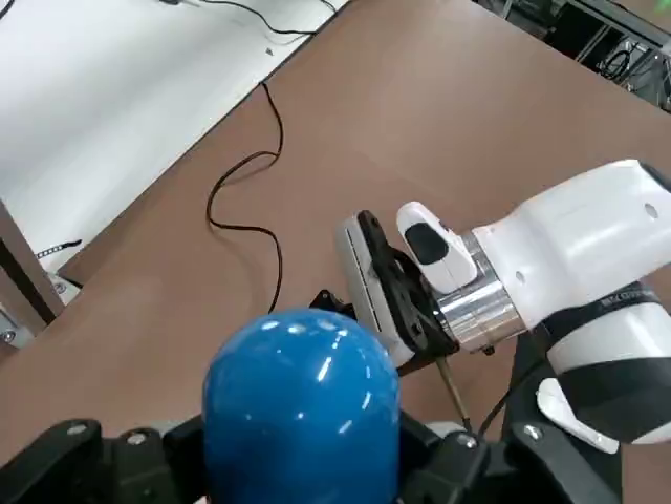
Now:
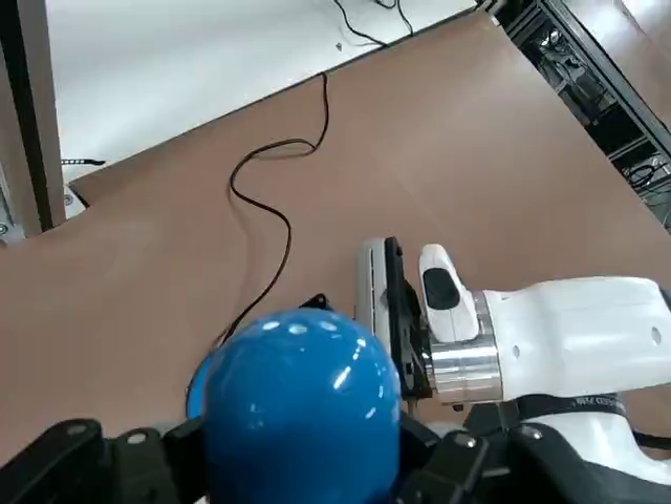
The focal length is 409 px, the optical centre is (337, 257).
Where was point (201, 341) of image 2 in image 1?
hidden
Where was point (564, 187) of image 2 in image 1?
[537, 103]
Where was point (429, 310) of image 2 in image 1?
[422, 267]
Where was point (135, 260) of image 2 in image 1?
[142, 321]
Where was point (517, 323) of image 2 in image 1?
[513, 250]
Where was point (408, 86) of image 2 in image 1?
[349, 64]
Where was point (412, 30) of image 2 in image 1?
[335, 9]
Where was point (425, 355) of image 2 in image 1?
[435, 312]
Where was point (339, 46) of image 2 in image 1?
[269, 51]
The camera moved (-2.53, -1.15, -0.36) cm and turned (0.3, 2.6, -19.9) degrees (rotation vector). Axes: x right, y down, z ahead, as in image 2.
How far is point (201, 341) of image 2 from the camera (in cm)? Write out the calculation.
Match in image 1: hidden, so can't triangulate
Estimated depth ≈ 41.8 cm
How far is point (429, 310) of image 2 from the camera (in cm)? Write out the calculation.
Match in image 1: (422, 267)
Lens distortion: small
Without the rotation = (422, 267) rotated by (-0.3, -2.6, 19.9) degrees = (394, 294)
Parallax in x = 394 - 429 = -35 px
Pixels from centre = 394 - 337 = 57 px
Depth = (focal length * move right - pixels from centre * move ahead) / parallax = (409 * (-2.53) - 57 * (-0.36)) / (-35) = (-1034.77 - (-20.52)) / (-35) = -1014.25 / (-35) = 29.0 cm
